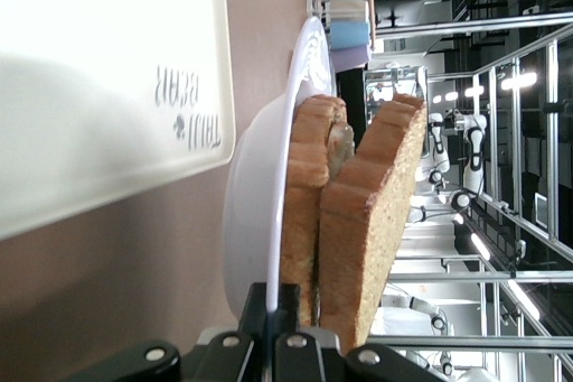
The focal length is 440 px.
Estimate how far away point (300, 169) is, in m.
0.163
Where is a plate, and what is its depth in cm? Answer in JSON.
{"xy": [256, 179], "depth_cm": 16.6}
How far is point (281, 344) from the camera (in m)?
0.118
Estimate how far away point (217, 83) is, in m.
0.435
